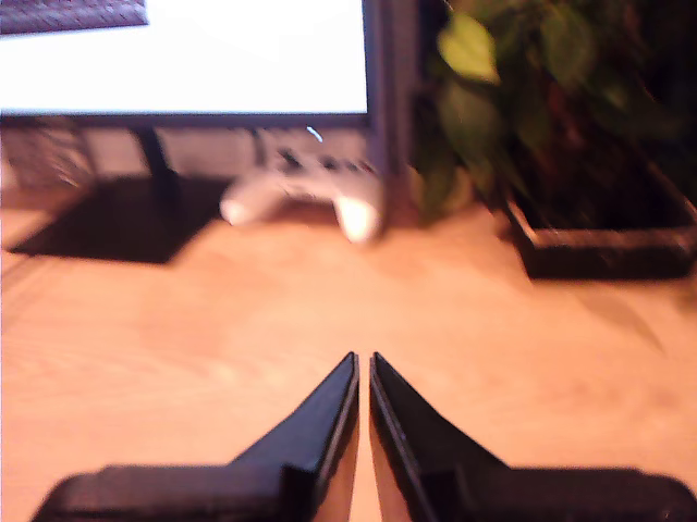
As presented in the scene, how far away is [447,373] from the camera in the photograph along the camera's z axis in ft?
0.972

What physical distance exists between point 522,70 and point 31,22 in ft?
1.228

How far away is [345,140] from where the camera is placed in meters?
0.507

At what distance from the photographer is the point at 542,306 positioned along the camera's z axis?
34.2 cm

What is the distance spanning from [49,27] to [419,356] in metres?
0.374

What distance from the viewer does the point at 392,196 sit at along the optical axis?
1.683 feet

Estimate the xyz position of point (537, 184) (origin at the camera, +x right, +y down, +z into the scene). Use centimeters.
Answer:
(14.7, -6.2, 40.1)

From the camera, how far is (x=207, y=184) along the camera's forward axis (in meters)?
0.569

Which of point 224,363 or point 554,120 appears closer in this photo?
point 224,363

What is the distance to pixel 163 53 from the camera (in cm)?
37.2

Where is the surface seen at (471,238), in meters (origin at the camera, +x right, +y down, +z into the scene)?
(0.100, -0.019, 0.427)

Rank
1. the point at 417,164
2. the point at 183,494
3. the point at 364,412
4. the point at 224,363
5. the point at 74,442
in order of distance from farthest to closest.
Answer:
the point at 417,164
the point at 224,363
the point at 74,442
the point at 364,412
the point at 183,494

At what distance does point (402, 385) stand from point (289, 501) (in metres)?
0.054

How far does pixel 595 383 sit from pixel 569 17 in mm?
228

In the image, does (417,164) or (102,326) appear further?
(417,164)

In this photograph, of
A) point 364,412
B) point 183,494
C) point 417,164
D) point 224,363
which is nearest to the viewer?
point 183,494

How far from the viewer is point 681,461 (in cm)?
23.5

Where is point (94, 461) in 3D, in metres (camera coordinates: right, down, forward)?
(-0.139, 0.108, 0.266)

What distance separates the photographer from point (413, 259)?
0.408m

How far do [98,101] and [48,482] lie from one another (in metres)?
0.294

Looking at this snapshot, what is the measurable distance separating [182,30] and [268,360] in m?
0.243

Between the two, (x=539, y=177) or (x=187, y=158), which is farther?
(x=187, y=158)

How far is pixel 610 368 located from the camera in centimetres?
28.9
